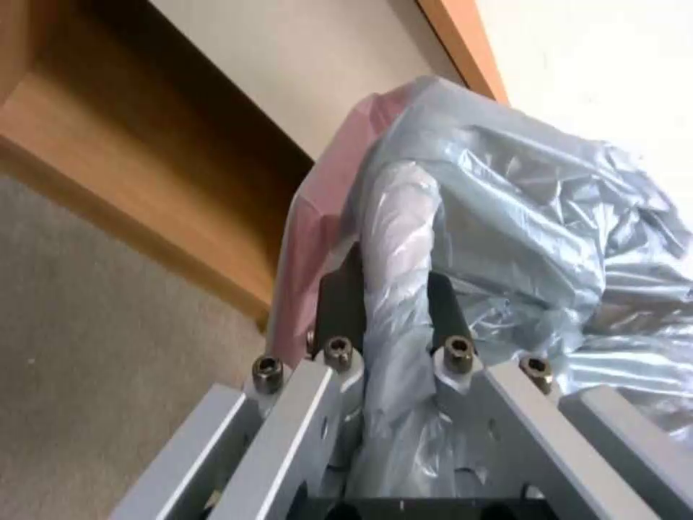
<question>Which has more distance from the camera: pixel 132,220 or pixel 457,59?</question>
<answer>pixel 132,220</answer>
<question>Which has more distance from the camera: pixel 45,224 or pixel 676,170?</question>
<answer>pixel 676,170</answer>
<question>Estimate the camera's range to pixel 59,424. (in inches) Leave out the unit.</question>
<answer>14.2</answer>
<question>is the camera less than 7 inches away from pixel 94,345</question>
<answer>nope</answer>
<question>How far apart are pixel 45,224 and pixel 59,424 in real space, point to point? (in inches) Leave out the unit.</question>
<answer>6.9</answer>
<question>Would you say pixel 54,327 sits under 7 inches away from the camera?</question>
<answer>nope</answer>
